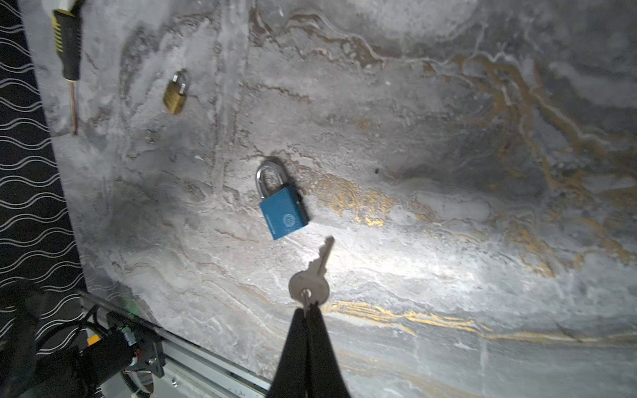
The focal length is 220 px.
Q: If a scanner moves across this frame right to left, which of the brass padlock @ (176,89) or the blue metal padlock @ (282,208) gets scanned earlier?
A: the blue metal padlock
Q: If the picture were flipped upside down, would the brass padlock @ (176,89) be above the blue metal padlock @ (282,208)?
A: no
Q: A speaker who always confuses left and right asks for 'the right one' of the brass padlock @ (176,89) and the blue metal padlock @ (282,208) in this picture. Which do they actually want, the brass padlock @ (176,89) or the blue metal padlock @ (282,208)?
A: the brass padlock
